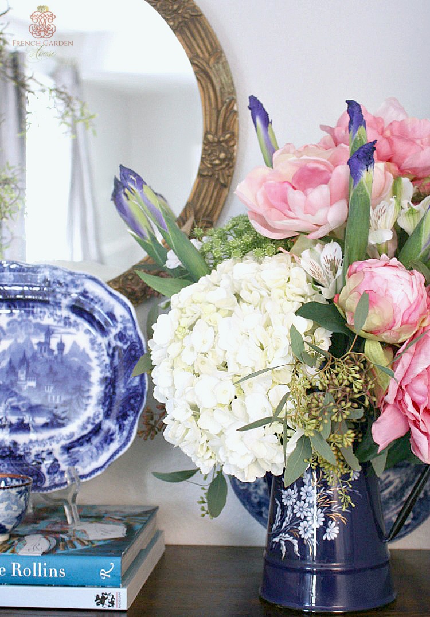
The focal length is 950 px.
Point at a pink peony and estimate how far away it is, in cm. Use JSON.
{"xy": [303, 192], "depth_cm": 84.3}
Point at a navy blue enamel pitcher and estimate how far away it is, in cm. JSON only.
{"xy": [326, 546], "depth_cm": 88.2}
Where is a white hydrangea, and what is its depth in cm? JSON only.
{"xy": [228, 354], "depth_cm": 82.0}
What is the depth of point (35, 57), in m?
1.128
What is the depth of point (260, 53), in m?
1.132
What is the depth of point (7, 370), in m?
1.088
